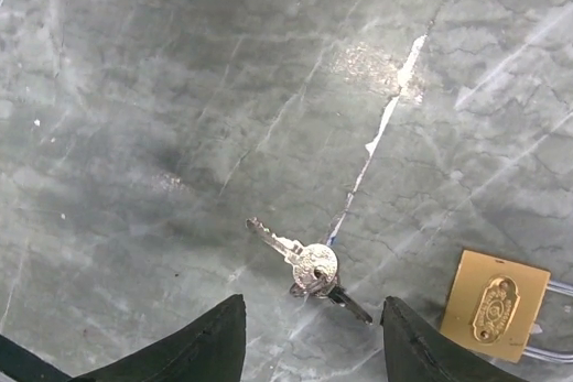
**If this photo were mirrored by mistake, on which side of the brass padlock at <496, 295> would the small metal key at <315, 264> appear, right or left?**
Right

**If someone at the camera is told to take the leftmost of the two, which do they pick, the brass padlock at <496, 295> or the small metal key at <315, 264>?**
The small metal key

